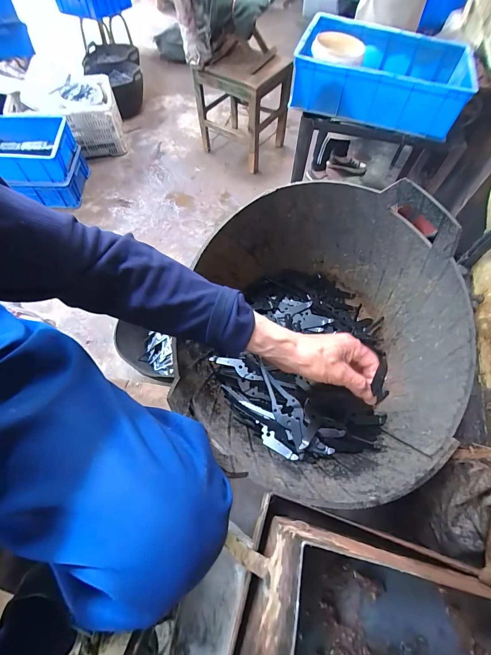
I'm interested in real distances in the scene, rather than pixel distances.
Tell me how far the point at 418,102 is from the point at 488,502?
39.82 inches

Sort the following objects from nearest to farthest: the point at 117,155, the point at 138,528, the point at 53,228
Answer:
the point at 138,528, the point at 53,228, the point at 117,155

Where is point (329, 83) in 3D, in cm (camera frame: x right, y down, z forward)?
(25.5, -73.7, 85.4)

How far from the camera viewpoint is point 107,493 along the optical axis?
215 mm

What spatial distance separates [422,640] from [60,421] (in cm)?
44.5

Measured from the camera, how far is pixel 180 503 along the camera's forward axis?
216 mm

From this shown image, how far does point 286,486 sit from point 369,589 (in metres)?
0.147

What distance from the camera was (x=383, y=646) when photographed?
0.333m

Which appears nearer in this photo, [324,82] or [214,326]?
[214,326]

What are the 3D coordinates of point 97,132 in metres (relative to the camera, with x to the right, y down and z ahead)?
(-0.932, -1.238, 1.853)

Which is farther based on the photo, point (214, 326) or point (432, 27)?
point (432, 27)

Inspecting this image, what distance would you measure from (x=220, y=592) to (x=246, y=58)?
7.076 feet

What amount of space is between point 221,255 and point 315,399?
0.262m

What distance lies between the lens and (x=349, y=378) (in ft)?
1.159

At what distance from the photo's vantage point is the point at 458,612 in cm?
34.5

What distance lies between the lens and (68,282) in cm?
26.2

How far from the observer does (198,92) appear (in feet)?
5.610

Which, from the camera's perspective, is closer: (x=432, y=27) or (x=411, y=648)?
(x=411, y=648)

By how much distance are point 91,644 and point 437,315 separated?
69.5cm

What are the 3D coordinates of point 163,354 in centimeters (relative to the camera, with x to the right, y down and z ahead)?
(-32.1, 10.2, 120.1)

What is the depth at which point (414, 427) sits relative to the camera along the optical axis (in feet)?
1.310

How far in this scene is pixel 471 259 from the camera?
1.745ft

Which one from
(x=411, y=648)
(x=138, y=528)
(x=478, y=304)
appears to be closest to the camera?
(x=138, y=528)
